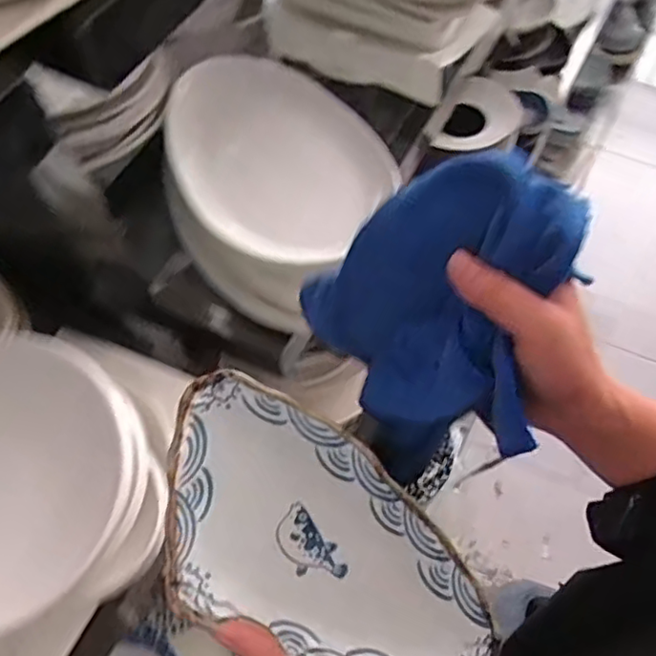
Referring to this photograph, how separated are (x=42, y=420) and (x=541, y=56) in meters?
1.37

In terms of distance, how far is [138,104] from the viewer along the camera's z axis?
899mm

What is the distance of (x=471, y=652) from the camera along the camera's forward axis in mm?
341

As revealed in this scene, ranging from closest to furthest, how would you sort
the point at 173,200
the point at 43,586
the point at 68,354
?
the point at 43,586 < the point at 68,354 < the point at 173,200

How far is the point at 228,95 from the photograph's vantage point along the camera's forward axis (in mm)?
847

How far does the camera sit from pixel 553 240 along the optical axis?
0.33 metres

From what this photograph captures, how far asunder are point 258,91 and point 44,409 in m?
0.51

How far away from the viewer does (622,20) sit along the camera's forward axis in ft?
7.05

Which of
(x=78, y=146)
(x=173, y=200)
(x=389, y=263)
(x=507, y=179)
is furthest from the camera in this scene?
(x=78, y=146)

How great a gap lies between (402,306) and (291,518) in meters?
0.14

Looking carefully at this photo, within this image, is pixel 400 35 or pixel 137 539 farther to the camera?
pixel 400 35

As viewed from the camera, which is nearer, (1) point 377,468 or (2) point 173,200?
(1) point 377,468

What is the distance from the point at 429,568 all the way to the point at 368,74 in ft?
2.49

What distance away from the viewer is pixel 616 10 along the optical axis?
206.4 cm

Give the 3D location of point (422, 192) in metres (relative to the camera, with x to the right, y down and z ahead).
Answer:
(0.053, -0.072, 0.351)

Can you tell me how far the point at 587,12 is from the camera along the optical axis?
193.9 cm

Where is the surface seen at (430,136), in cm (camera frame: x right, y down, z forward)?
(18.0, -32.0, 110.6)

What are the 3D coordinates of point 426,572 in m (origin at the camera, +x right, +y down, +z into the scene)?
(0.061, 0.151, 0.360)

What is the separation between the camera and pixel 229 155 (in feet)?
2.61

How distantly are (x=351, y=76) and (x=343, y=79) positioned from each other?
0.03 m

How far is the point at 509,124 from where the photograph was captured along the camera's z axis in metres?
1.22

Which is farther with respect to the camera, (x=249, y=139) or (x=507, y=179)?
(x=249, y=139)

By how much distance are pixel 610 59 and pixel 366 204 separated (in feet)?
6.38
